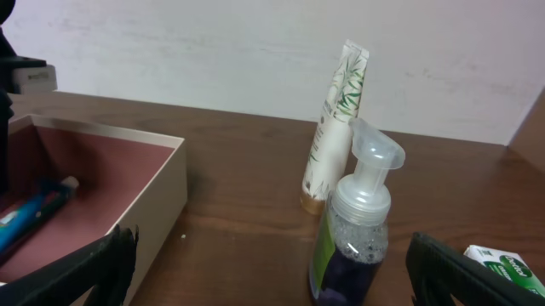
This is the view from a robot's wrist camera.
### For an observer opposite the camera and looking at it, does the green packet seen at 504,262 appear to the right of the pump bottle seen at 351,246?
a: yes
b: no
b: no

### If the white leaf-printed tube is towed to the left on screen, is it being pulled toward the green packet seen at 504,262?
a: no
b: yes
a: no

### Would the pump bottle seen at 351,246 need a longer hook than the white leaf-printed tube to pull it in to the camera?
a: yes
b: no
b: no

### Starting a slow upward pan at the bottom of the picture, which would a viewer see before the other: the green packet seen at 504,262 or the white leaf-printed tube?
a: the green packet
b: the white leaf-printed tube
a: the green packet

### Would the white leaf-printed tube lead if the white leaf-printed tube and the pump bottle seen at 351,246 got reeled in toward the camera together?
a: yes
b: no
b: no

